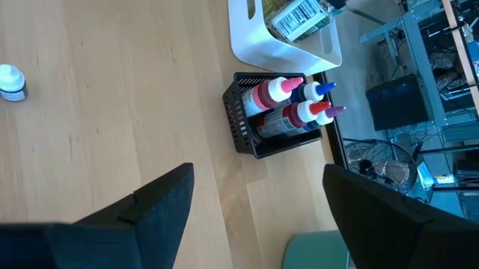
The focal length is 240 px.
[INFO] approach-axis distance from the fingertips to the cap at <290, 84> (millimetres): 189
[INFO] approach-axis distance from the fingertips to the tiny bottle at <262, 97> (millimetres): 200
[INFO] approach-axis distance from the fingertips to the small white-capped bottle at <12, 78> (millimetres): 91
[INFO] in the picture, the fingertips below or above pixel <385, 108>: below
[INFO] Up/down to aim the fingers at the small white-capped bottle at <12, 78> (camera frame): up
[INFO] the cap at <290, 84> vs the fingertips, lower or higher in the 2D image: higher
